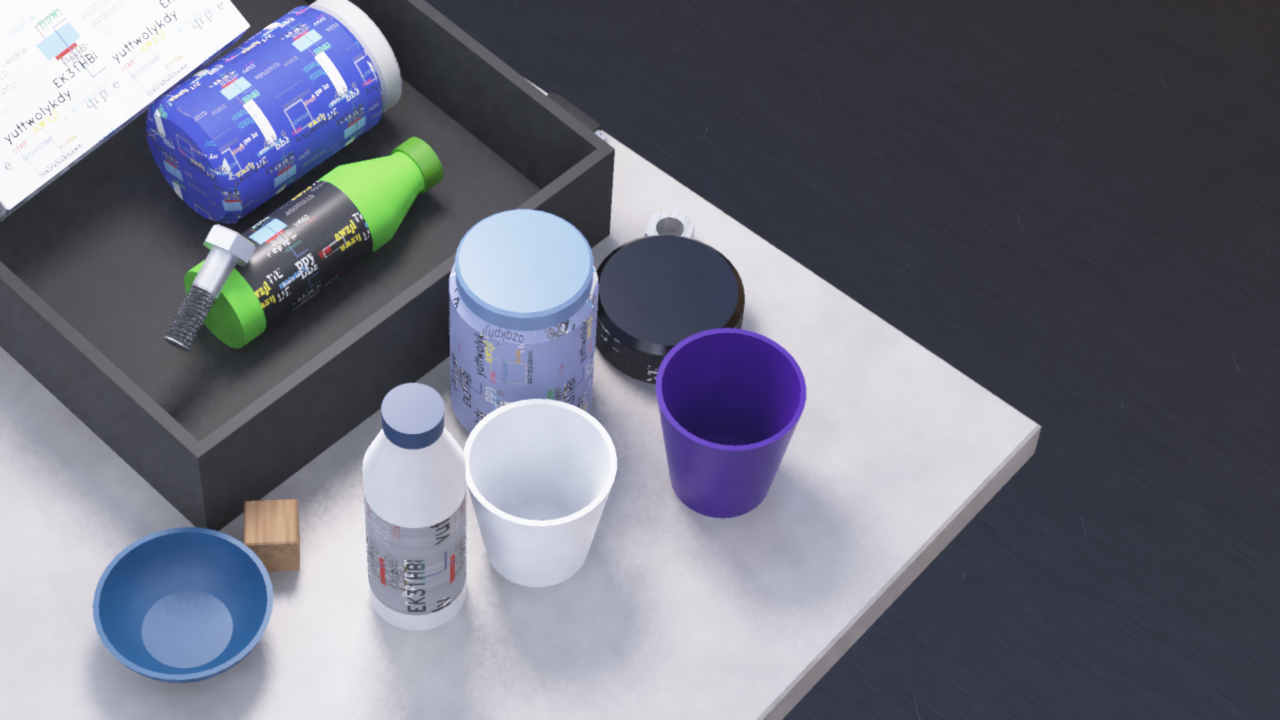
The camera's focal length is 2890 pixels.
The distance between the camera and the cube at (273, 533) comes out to 1.49 meters.
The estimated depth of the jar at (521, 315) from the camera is 1.47 meters.
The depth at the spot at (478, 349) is 1.49 meters.
